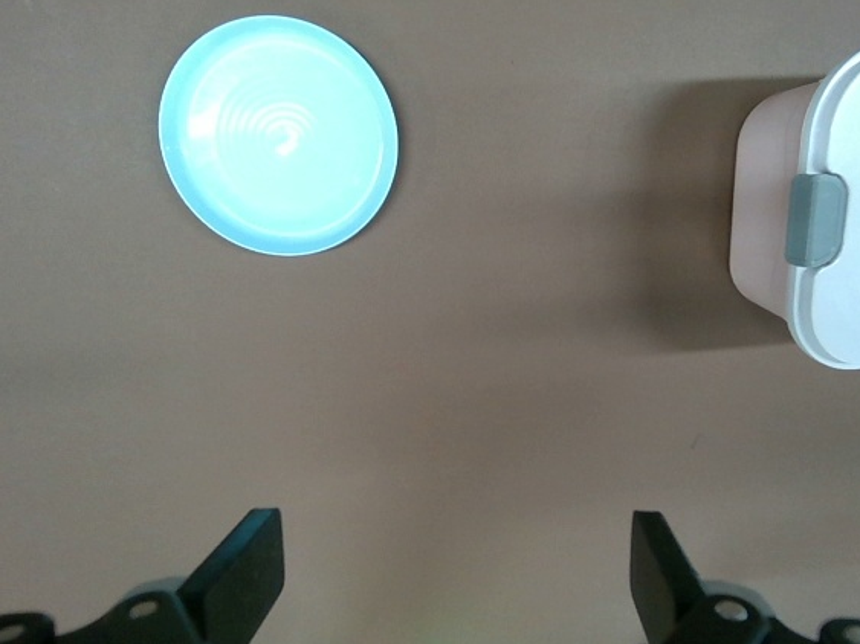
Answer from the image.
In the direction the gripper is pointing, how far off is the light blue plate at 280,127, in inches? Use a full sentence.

Along where the gripper points, the separation between its tips and the light blue plate at 280,127 is 13.3 inches.

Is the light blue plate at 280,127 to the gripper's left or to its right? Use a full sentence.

To center on the light blue plate at 280,127, the arm must translate left.

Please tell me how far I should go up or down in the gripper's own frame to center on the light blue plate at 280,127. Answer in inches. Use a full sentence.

The up/down move of the end effector in its own frame that lines it up with the light blue plate at 280,127 is 7.6 inches up.

